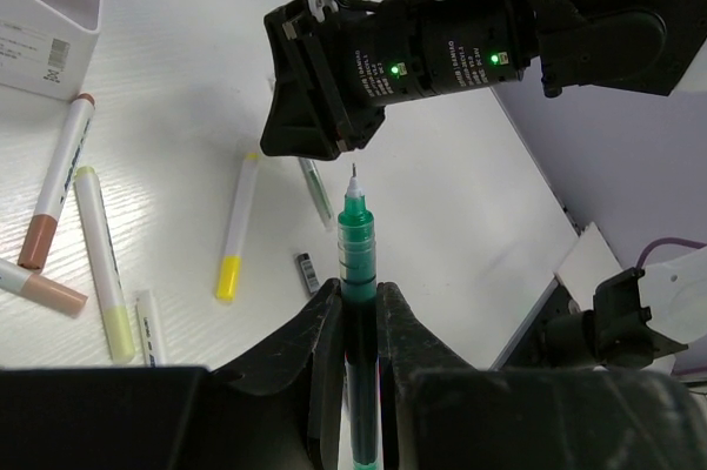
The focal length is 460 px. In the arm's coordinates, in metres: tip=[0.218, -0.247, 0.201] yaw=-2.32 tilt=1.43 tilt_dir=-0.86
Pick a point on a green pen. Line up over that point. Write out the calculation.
Green pen: pixel (357, 237)
Going straight down, the gripper lands at: (181, 386)
Error right in the picture: about -0.022 m (measured parallel to the ground, though from here the point appears right of the landing spot)
Error up in the picture: about -0.001 m
Picture right, in the arm's axes = (cos(yaw), sin(yaw)) = (cos(-2.32), sin(-2.32)) = (-0.681, -0.732)
Picture up, in the arm's axes = (-sin(yaw), cos(yaw)) = (0.732, -0.681)
Move = error right * picture right + error up * picture up = -0.022 * (-0.681, -0.732) + (-0.001) * (0.732, -0.681) = (0.014, 0.017) m
Target = tip + move = (0.218, -0.247) + (0.014, 0.017) = (0.232, -0.230) m
Length of the move = sqrt(0.014^2 + 0.017^2) = 0.022 m
Already lined up (within 0.02 m)? 0.022 >= 0.02, so no
